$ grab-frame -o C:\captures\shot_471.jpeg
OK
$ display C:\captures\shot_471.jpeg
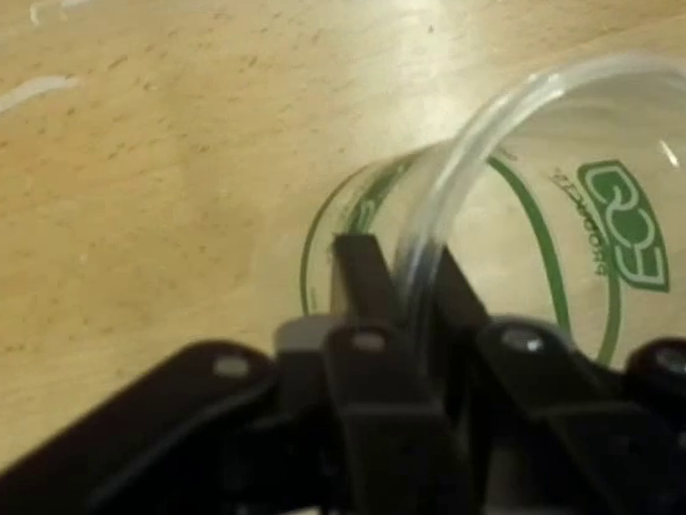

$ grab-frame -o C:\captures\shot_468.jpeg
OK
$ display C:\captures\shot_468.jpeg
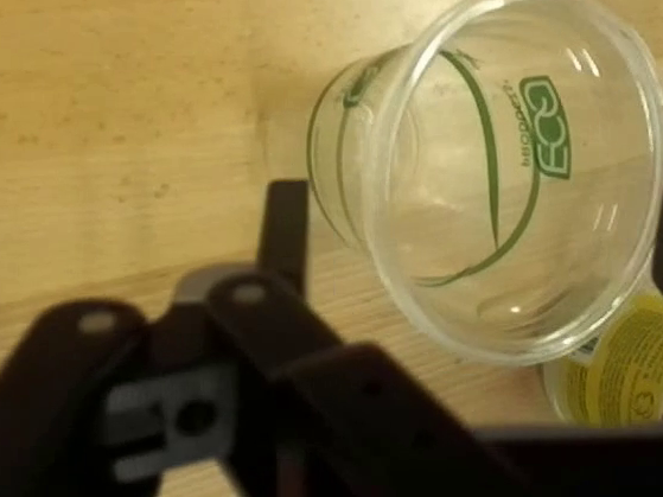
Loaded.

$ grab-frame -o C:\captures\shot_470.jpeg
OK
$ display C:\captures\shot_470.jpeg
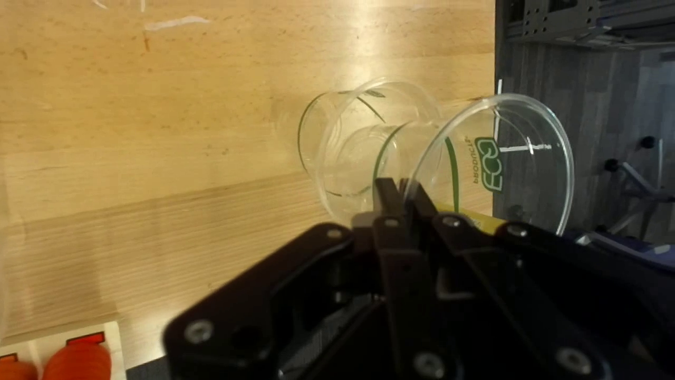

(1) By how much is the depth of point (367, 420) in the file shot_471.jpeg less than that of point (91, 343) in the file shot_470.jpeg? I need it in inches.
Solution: 6.3 inches
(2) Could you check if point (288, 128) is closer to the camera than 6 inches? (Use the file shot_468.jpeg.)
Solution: No
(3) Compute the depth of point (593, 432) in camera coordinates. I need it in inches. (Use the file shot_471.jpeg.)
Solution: 4.0 inches
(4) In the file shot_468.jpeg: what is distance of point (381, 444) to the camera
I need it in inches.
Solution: 3.3 inches
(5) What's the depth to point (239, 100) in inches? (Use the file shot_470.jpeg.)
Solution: 11.6 inches
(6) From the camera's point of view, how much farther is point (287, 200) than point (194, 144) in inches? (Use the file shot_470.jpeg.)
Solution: 1.7 inches
